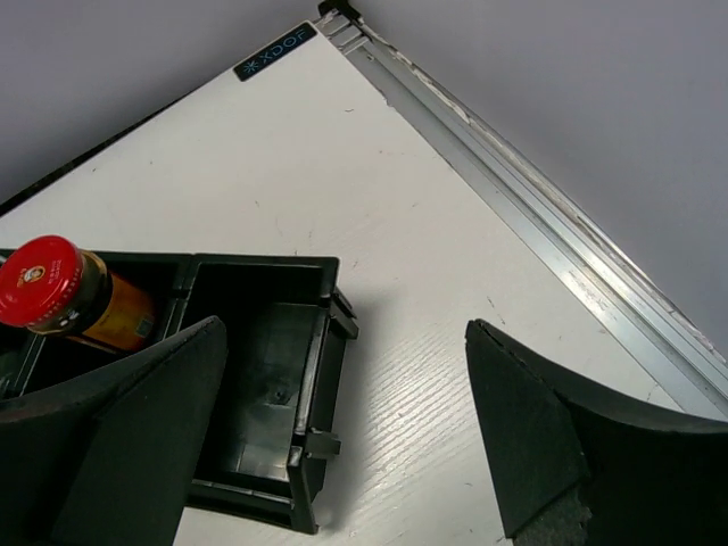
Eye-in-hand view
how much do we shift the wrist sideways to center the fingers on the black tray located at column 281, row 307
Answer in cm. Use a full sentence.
Compared with the fingertips, the black tray sits off to the side by 6.8 cm left.
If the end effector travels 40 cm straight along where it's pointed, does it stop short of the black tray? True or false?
False
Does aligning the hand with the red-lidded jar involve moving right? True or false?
False
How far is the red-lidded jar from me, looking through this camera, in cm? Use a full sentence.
The depth at the red-lidded jar is 28.7 cm.
